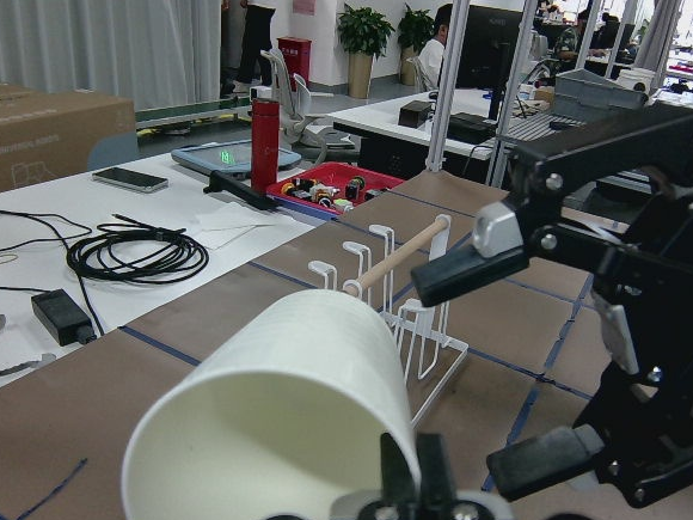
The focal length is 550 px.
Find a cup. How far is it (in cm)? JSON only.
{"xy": [269, 433], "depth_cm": 20.9}
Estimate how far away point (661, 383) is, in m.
0.202
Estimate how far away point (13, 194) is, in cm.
118.8
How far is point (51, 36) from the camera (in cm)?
334.0
